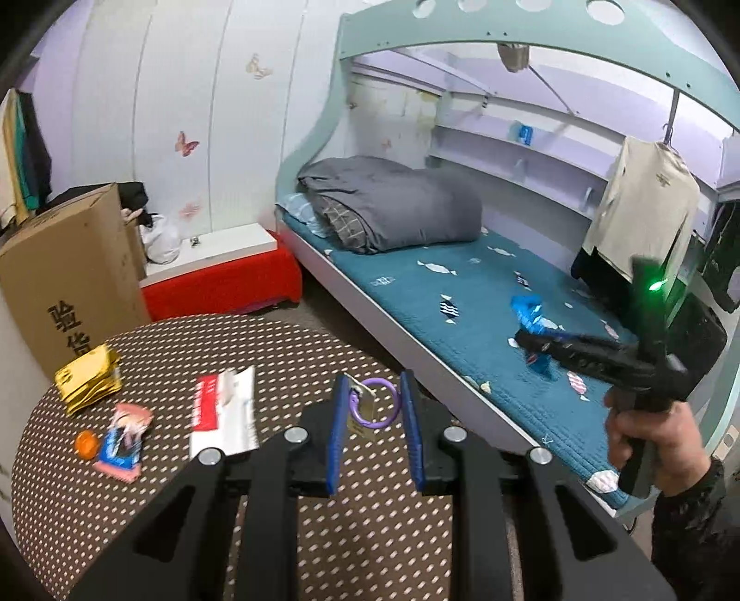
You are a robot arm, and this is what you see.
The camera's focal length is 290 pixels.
1. Who is nearer to the camera, the teal mattress at pixel 463,300 or the red-and-white packet at pixel 225,415?
the red-and-white packet
2. what is distance of the brown dotted round table at pixel 295,352 to the camera
32.7 centimeters
3. Looking at this photo, what's the depth of pixel 268,137?
120.6 centimeters
4. how far away is the red-and-white bench at pixel 222,272 from the camera in this shot
111.9 centimeters
5. What is the depth value of pixel 496,445?
66.3 centimeters
